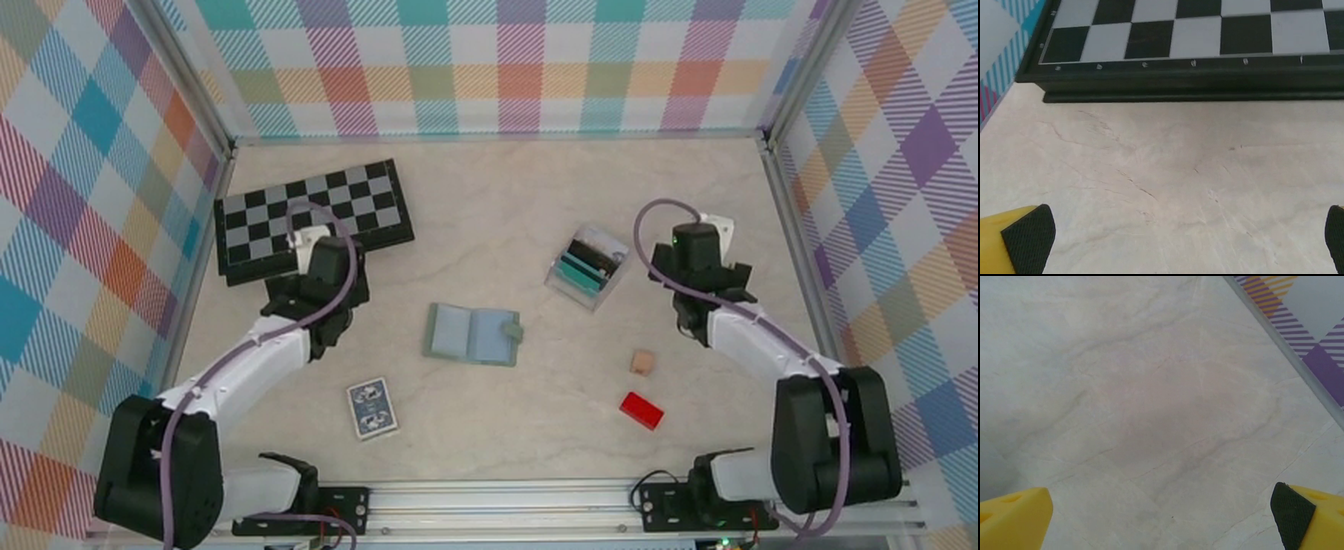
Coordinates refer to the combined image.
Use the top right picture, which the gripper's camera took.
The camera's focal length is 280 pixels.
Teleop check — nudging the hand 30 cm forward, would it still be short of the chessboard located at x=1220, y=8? nope
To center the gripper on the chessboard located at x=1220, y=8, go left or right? right
